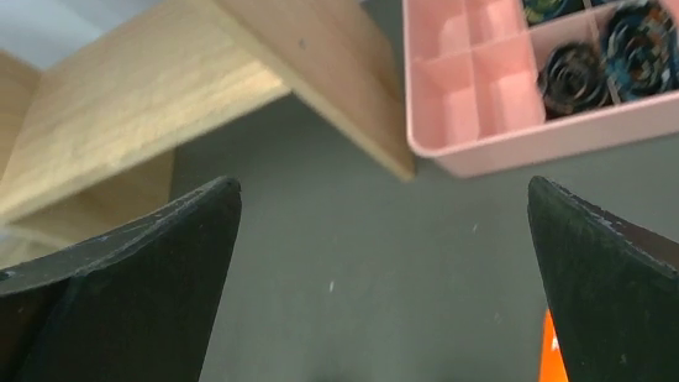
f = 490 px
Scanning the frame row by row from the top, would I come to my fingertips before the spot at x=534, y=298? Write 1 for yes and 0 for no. 1.
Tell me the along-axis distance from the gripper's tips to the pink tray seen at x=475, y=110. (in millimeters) 249 mm.
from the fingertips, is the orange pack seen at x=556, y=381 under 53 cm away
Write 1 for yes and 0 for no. 1
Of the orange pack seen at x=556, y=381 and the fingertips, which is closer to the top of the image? The fingertips.
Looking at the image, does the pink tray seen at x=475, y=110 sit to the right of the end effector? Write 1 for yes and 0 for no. 1
